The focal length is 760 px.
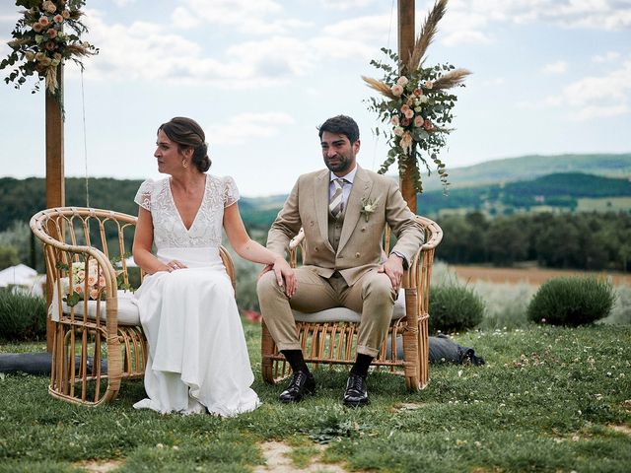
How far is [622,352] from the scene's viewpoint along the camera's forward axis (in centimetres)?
602

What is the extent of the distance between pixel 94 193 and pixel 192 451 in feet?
37.9

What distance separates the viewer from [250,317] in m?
12.3

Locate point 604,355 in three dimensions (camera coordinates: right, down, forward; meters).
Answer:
(2.27, 0.93, 5.95)

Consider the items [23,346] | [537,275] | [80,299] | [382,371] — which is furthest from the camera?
[537,275]

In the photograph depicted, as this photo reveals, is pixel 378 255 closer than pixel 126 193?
Yes

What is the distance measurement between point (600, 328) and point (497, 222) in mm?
5788

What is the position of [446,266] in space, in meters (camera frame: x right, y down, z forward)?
(1.84, 0.42, 10.66)

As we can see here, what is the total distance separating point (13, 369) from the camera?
5371mm

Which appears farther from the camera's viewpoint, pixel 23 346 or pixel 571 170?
pixel 571 170

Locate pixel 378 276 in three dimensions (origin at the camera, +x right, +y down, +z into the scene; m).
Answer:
(0.37, 0.24, 4.52)

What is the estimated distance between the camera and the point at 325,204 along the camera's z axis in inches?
195

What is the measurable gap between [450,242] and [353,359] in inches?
335

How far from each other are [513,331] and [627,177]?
5.81 meters

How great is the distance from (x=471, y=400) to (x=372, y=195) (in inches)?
56.0

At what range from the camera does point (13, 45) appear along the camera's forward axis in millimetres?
5559

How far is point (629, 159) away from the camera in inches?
483

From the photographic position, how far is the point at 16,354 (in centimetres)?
554

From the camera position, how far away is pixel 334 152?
4.87 meters

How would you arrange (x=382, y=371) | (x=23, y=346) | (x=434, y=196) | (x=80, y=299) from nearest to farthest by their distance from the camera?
(x=80, y=299) < (x=382, y=371) < (x=23, y=346) < (x=434, y=196)

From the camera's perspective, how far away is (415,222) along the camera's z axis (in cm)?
491

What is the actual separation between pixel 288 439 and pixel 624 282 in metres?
7.56

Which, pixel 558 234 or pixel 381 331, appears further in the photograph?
pixel 558 234
